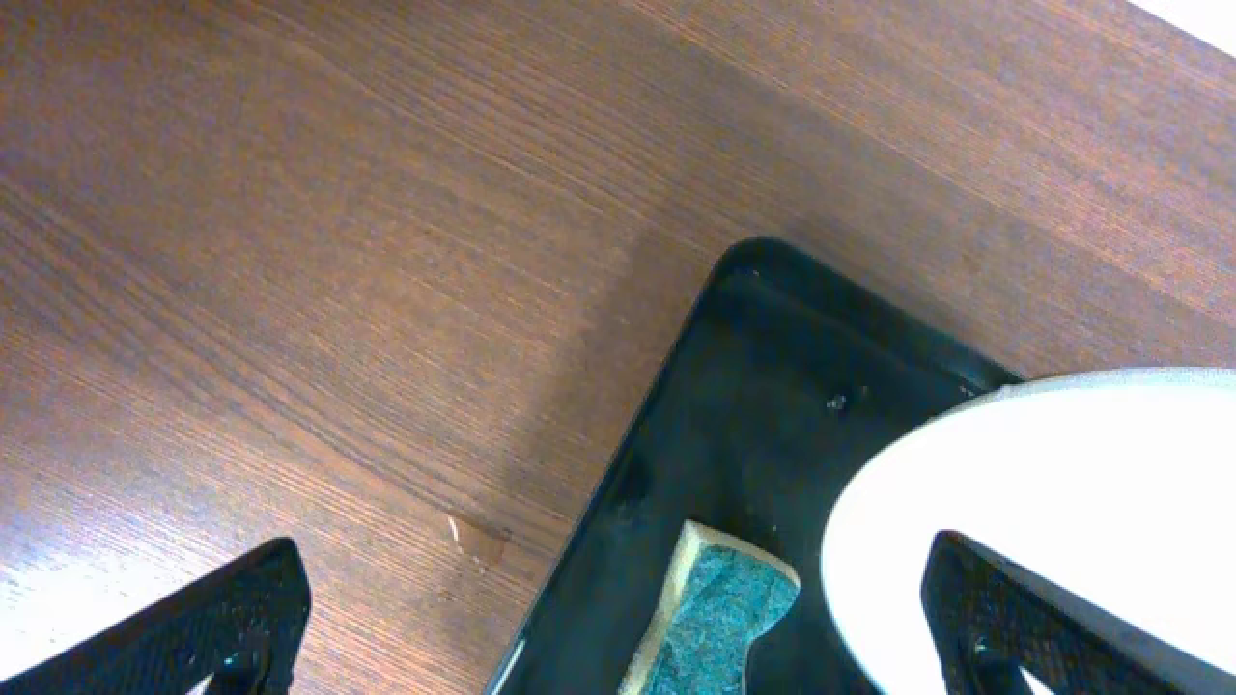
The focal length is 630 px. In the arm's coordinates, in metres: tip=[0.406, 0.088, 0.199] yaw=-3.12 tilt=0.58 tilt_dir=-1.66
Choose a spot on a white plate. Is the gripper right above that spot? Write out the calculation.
White plate: pixel (1014, 460)
Spot straight below the gripper: (585, 472)
Offset right in the image ≈ 0.110 m
Offset up in the image ≈ 0.014 m
Image right, in the arm's axes = (cos(yaw), sin(yaw)) = (cos(-3.12), sin(-3.12)) = (-1.000, -0.022)
Image up, in the arm's axes = (-sin(yaw), cos(yaw)) = (0.022, -1.000)
Move = offset right × image right + offset up × image up = 0.110 × (-1.000, -0.022) + 0.014 × (0.022, -1.000) = (-0.110, -0.016) m
New position = tip + move = (0.406, 0.088) + (-0.110, -0.016) = (0.296, 0.072) m
Distance to move = √((-0.110)² + (-0.016)²) = 0.111 m
Lined up (within 0.02 m)? 0.111 ≥ 0.02, so no
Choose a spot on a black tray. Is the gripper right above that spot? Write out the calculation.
Black tray: pixel (804, 375)
Spot straight below the gripper: (585, 472)
Offset right in the image ≈ 0.108 m
Offset up in the image ≈ 0.048 m
Image right, in the arm's axes = (cos(yaw), sin(yaw)) = (cos(-3.12), sin(-3.12)) = (-1.000, -0.022)
Image up, in the arm's axes = (-sin(yaw), cos(yaw)) = (0.022, -1.000)
Move = offset right × image right + offset up × image up = 0.108 × (-1.000, -0.022) + 0.048 × (0.022, -1.000) = (-0.107, -0.050) m
New position = tip + move = (0.406, 0.088) + (-0.107, -0.050) = (0.299, 0.038) m
Distance to move = √((-0.107)² + (-0.050)²) = 0.118 m
Lined up (within 0.02 m)? 0.118 ≥ 0.02, so no
